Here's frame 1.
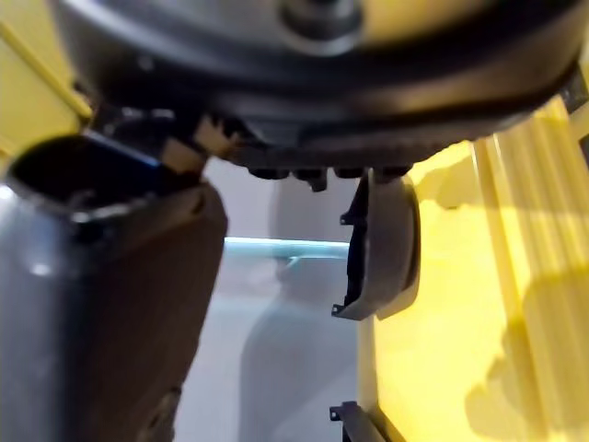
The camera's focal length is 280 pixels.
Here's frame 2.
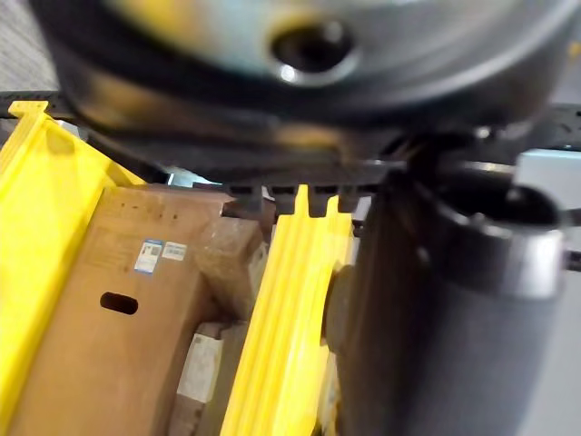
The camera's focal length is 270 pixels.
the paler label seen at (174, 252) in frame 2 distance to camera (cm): 49.4
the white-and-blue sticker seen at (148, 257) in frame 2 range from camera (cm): 50.6
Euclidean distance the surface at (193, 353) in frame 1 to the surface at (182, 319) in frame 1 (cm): 2.0
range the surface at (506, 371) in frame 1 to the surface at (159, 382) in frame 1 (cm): 14.9
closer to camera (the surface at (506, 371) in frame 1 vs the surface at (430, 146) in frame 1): surface at (430, 146) in frame 1
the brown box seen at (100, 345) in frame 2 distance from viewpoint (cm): 48.2
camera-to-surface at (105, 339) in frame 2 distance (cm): 48.2
